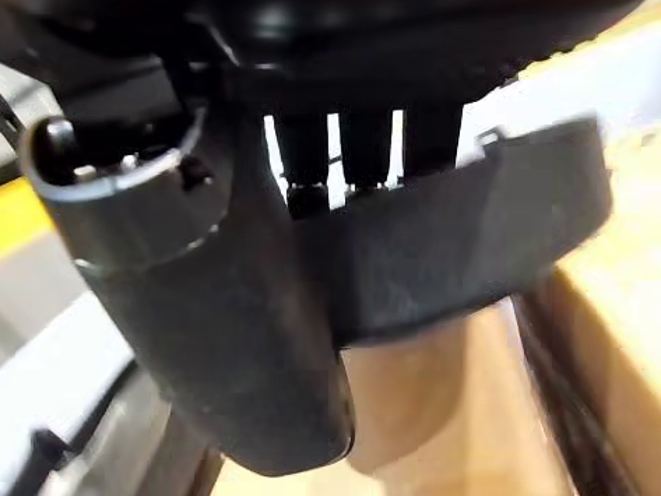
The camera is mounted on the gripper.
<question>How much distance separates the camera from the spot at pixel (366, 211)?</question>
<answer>~6.8 cm.</answer>
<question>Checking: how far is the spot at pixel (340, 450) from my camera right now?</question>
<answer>~8.3 cm.</answer>
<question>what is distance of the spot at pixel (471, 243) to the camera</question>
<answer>~7.2 cm.</answer>
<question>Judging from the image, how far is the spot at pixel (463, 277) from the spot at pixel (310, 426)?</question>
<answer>~3.7 cm.</answer>
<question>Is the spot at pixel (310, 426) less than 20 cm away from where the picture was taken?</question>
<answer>Yes.</answer>
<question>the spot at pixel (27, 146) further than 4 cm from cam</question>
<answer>Yes.</answer>
